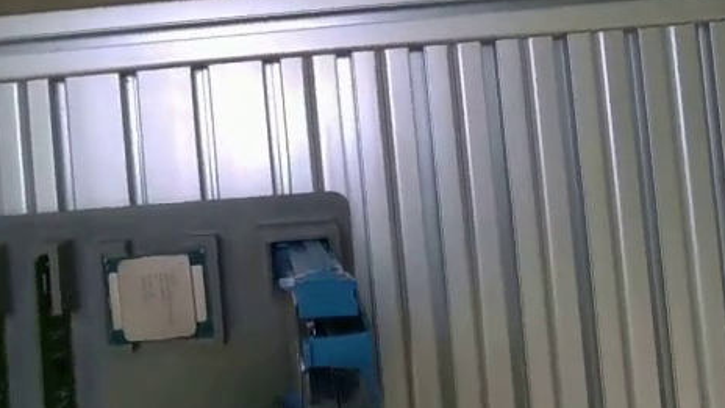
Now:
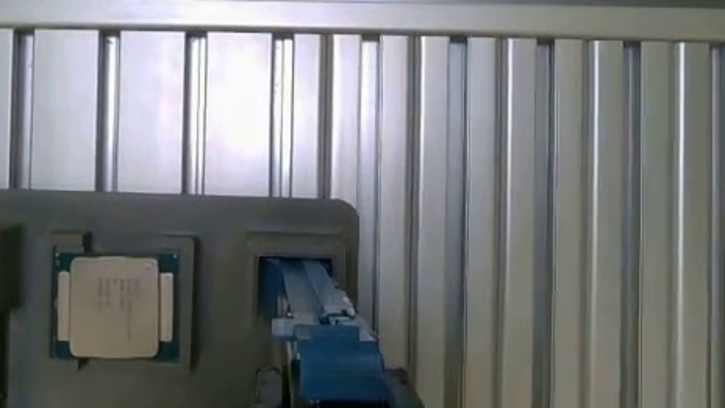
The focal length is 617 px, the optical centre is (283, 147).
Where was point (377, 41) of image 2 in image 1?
[349, 57]
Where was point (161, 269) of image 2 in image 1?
[192, 263]
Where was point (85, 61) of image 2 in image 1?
[109, 99]
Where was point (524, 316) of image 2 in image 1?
[494, 271]
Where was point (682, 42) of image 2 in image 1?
[601, 32]
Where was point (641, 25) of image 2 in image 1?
[565, 21]
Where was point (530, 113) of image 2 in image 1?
[481, 103]
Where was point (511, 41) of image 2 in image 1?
[460, 45]
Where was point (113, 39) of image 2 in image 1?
[130, 78]
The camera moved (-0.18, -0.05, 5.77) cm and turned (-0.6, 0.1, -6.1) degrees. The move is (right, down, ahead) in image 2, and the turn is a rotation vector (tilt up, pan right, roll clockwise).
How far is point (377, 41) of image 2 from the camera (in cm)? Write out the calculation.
Match in image 1: (349, 57)
Lens distortion: small
Without the rotation = (349, 57) rotated by (0.6, -0.1, 6.1) degrees = (358, 58)
Parallax in x = 358 − 377 = -19 px
Pixels from centre = 358 − 283 = 75 px
Depth = (focal length × move right − pixels from centre × move ahead) / parallax = (617 × (-0.18) − 75 × 5.77) / (-19) = (-111.06 − 432.75) / (-19) = -543.81 / (-19) = 28.6 cm
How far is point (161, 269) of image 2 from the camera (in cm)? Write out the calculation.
Match in image 1: (192, 263)
Lens distortion: small
Without the rotation = (192, 263) rotated by (0.6, -0.1, 6.1) degrees = (180, 246)
Parallax in y = 246 − 269 = -23 px
Pixels from centre = 246 − 147 = 99 px
Depth = (focal length × move down − pixels from centre × move ahead) / parallax = (617 × (-0.05) − 99 × 5.77) / (-23) = (-30.85 − 571.23) / (-23) = -602.08 / (-23) = 26.2 cm
